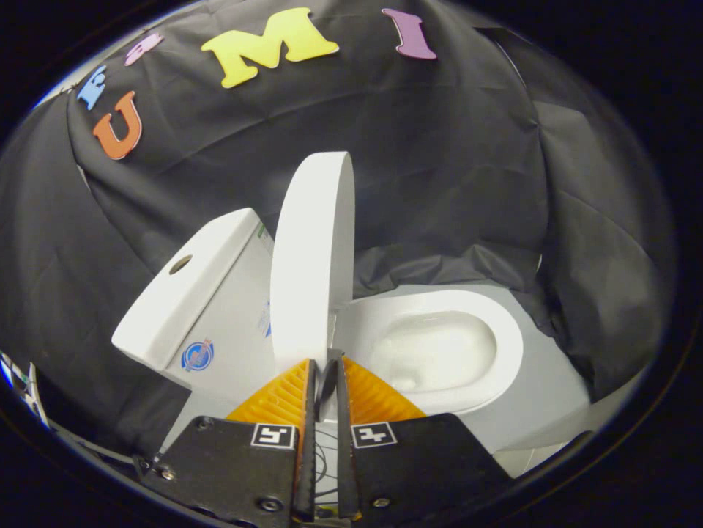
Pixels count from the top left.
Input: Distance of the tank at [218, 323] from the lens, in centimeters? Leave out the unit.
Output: 27.7
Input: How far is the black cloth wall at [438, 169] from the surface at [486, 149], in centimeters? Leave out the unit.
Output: 24.4
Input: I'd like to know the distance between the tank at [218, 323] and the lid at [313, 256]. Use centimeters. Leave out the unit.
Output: 23.6
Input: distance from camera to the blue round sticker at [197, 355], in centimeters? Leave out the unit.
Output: 22.6
